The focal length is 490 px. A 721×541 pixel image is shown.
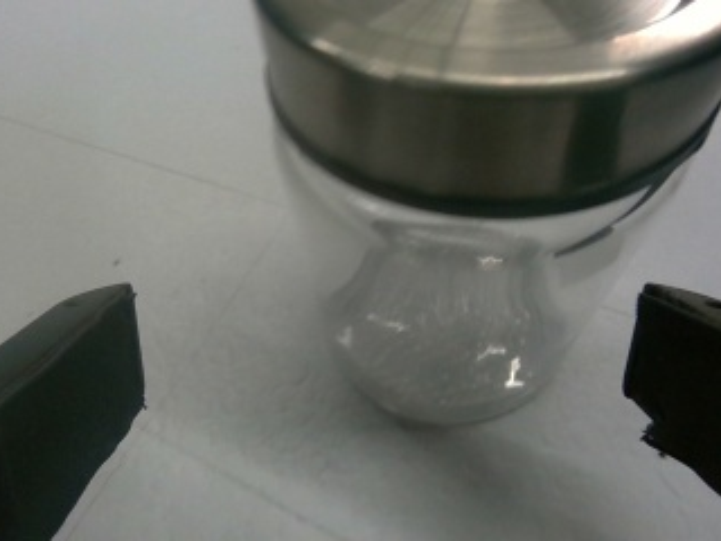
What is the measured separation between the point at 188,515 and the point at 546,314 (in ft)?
0.40

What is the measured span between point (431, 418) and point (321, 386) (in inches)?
1.35

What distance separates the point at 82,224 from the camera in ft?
0.63

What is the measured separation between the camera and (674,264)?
0.17 meters

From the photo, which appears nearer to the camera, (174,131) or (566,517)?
(566,517)

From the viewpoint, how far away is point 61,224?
0.19m

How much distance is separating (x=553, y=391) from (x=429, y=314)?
0.04m

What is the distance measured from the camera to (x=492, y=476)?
5.26 inches

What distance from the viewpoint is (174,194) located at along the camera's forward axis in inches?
7.82

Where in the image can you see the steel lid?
(508, 77)

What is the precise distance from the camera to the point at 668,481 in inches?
5.15

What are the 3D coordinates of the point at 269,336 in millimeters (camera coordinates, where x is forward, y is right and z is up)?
(160, -30, -22)

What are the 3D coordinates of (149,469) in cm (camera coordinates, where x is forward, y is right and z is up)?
(13.9, -6.1, -5.8)

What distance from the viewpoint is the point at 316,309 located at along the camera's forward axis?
0.17 metres

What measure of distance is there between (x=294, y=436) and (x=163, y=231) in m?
0.10

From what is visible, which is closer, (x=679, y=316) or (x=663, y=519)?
(x=679, y=316)

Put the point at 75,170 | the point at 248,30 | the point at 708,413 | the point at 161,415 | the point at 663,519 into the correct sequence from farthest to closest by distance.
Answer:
the point at 248,30 → the point at 75,170 → the point at 161,415 → the point at 663,519 → the point at 708,413

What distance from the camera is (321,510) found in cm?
13.1
